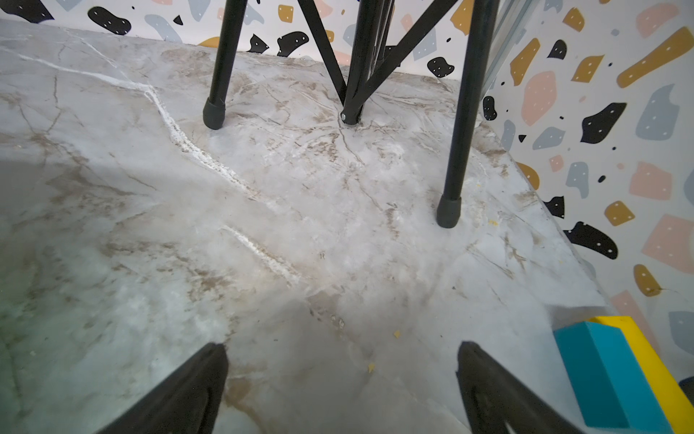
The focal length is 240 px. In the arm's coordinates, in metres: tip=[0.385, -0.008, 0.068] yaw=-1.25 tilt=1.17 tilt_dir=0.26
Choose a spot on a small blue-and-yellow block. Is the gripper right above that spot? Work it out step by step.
Small blue-and-yellow block: at (615, 375)
Spot straight below the gripper: (329, 378)
Gap right in the image ≈ 0.159 m
Gap up in the image ≈ 0.003 m
Image right, in the arm's axes = (cos(yaw), sin(yaw)) = (cos(-1.25), sin(-1.25)) = (0.315, -0.949)
Image up, in the arm's axes = (-sin(yaw), cos(yaw)) = (0.949, 0.315)
Move = gap right · image right + gap up · image up = 0.159 · (0.315, -0.949) + 0.003 · (0.949, 0.315) = (0.053, -0.150) m
Target = tip + move = (0.385, -0.008) + (0.053, -0.150) = (0.438, -0.158) m
Distance to move = √(0.053² + (-0.150)²) = 0.159 m
Lined up (within 0.02 m)? 0.159 ≥ 0.02, so no
